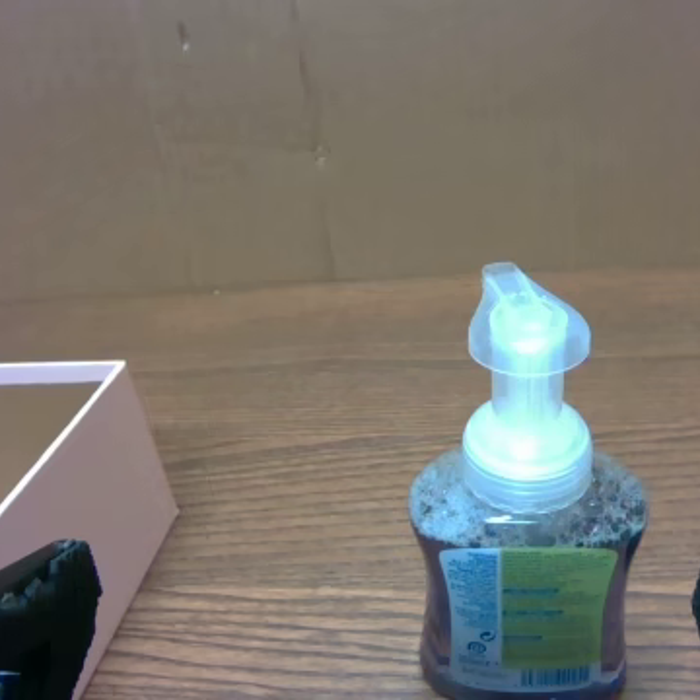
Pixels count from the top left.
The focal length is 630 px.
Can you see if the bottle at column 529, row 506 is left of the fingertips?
nope
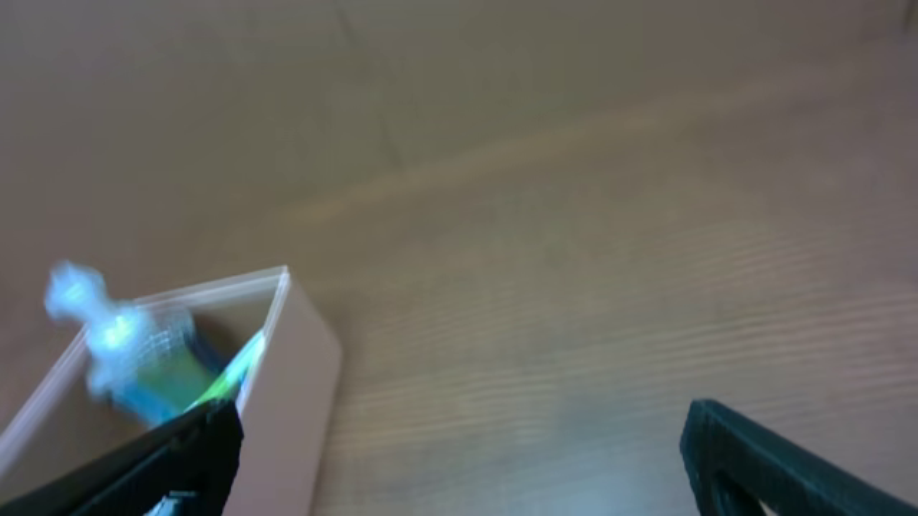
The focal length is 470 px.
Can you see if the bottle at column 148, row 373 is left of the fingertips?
yep
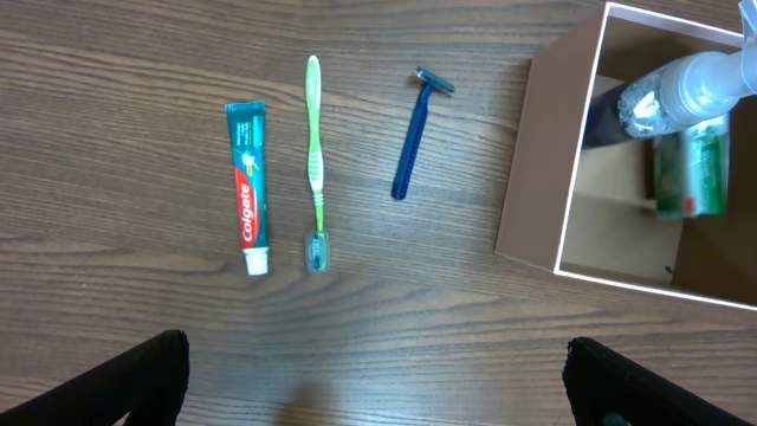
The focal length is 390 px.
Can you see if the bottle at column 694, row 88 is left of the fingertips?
nope
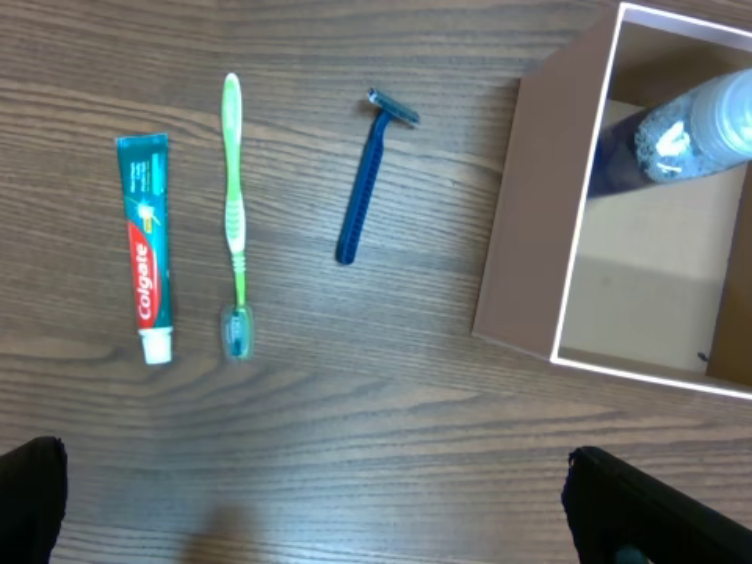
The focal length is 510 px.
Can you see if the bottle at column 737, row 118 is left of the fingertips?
nope
